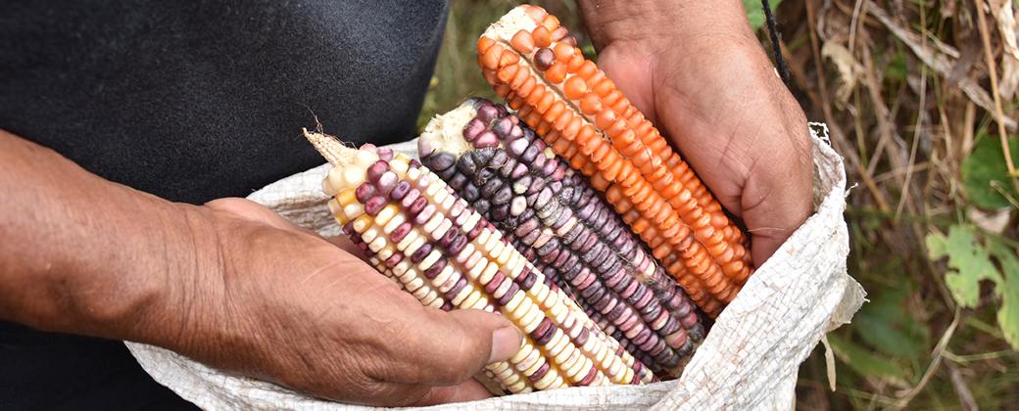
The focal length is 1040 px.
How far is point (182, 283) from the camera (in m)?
0.39
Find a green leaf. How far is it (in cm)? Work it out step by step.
Position in the image: (963, 263)
Edge pixels: (948, 229), (978, 301)
Span in pixels = √((978 - 948)² + (301 - 229)²) = 78 px
True span ≈ 5.0 cm
Distance = focal length · true span / span in pixels = 1040 · 5.0 / 78 = 66.7 cm
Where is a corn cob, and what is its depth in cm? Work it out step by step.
Position in the image: (466, 268)
Edge pixels: (305, 134), (647, 382)
Span in pixels = √((647 - 305)² + (382 - 134)²) = 422 px
True span ≈ 18.0 cm
Distance = focal length · true span / span in pixels = 1040 · 18.0 / 422 = 44.4 cm
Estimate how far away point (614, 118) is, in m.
0.46
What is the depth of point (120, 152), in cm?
43.4
